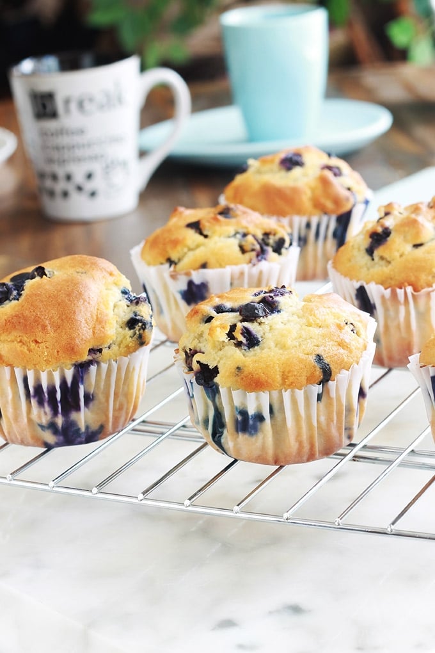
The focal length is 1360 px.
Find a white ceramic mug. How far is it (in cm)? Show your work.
Location: (89, 130)
Edge pixels: (84, 53), (97, 219)
Span in pixels = √((97 − 84)² + (219 − 53)²) = 167 px
Physical span ≈ 10.0 cm
Depth = focal length × physical span ÷ span in pixels = 1360 × 10.0 ÷ 167 = 81.4 cm
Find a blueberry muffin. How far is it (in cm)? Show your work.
Location: (275, 372)
Edge pixels: (177, 366), (367, 380)
Span in pixels = √((367 − 177)² + (380 − 366)²) = 191 px
Physical span ≈ 7.3 cm
Depth = focal length × physical span ÷ span in pixels = 1360 × 7.3 ÷ 191 = 52.0 cm
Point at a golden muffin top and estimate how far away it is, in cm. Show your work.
Location: (272, 339)
Edge pixels: (179, 344), (367, 334)
Span in pixels = √((367 − 179)² + (344 − 334)²) = 188 px
Physical span ≈ 7.2 cm
Depth = focal length × physical span ÷ span in pixels = 1360 × 7.2 ÷ 188 = 52.1 cm
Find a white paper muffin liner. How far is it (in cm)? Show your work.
Location: (281, 416)
Edge pixels: (195, 424), (363, 408)
Span in pixels = √((363 − 195)² + (424 − 408)²) = 169 px
Physical span ≈ 6.5 cm
Depth = focal length × physical span ÷ span in pixels = 1360 × 6.5 ÷ 169 = 52.3 cm
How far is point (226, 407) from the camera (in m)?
0.518
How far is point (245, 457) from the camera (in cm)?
52.2
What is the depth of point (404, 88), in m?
1.093
